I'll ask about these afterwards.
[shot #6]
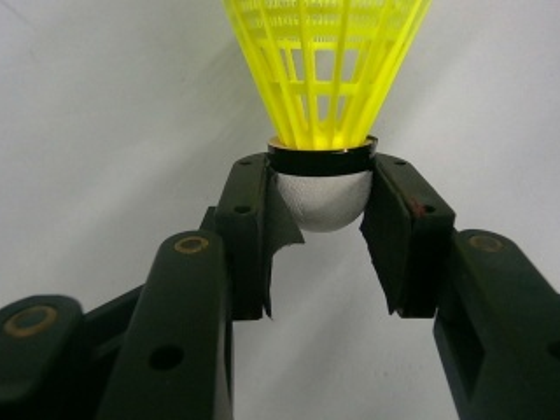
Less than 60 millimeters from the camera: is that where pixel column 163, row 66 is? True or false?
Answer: false
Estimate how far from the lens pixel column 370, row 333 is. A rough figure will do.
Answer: 147 millimeters
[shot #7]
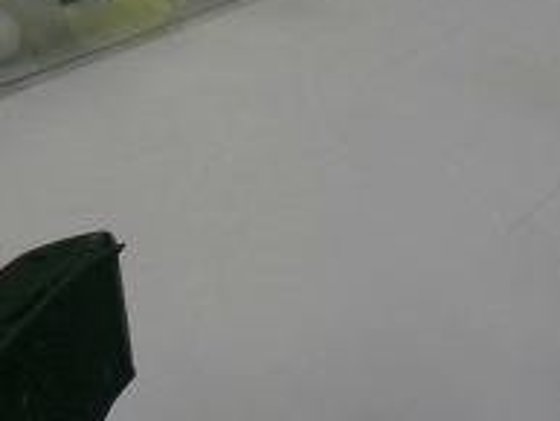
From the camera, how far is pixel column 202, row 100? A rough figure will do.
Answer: 309 millimeters
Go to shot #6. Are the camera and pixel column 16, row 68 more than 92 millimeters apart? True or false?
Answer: true
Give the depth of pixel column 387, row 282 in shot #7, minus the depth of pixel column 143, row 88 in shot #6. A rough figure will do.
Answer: 65 millimeters
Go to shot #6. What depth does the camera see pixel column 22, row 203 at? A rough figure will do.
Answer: 126 millimeters
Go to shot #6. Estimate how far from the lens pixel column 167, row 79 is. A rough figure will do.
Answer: 130 millimeters
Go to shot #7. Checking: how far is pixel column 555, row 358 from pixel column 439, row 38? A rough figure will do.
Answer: 219 millimeters
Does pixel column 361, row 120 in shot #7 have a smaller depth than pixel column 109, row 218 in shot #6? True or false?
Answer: false
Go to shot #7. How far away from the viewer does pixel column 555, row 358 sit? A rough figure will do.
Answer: 160 millimeters
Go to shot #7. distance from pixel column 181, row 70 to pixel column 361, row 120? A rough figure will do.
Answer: 110 millimeters
